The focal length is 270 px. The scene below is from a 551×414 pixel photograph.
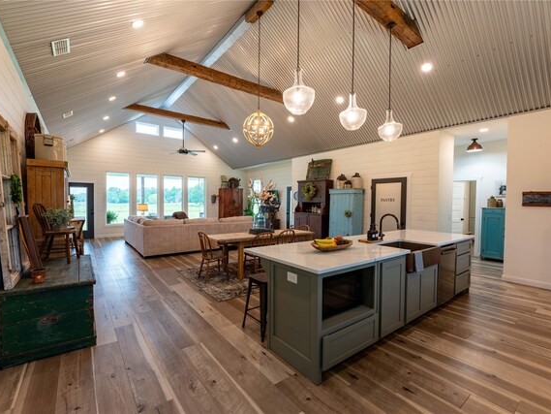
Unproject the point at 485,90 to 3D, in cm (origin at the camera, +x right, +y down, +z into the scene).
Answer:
(366, -203, 476)

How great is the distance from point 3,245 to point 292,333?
2.57 m

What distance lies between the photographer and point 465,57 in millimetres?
4339

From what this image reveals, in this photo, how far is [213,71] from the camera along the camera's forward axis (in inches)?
221

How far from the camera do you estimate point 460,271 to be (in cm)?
400

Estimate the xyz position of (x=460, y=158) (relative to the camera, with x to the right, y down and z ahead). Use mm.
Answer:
(5078, -1336, 7491)

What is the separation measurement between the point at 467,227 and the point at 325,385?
295 inches

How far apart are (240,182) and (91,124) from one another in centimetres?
696

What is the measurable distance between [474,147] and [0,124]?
26.2ft

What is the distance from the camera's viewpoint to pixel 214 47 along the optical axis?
18.9ft

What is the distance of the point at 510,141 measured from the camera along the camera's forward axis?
4991mm

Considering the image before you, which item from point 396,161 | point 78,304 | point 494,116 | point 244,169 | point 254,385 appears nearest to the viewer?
point 254,385

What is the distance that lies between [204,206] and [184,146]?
9.23 ft

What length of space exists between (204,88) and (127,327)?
23.7ft

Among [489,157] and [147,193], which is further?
[147,193]

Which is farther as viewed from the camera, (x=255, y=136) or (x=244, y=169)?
(x=244, y=169)

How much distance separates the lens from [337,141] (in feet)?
25.4

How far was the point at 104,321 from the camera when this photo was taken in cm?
311

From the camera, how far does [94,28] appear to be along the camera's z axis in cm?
292

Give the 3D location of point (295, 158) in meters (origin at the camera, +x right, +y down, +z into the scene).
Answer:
(0.71, -1.75, 9.61)

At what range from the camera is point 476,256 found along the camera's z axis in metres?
7.12

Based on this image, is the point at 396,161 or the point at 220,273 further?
the point at 396,161

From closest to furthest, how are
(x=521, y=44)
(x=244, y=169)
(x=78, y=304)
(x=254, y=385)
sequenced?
(x=254, y=385)
(x=78, y=304)
(x=521, y=44)
(x=244, y=169)
